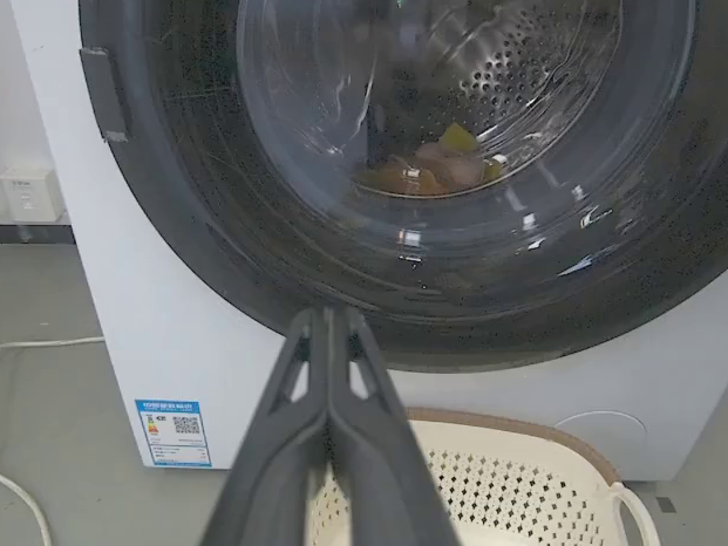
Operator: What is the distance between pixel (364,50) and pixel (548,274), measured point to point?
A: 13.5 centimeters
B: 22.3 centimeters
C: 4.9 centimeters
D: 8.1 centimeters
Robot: B
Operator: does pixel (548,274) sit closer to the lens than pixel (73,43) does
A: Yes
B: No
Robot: B
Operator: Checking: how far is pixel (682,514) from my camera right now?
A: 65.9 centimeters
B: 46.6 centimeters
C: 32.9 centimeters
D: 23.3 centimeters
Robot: A
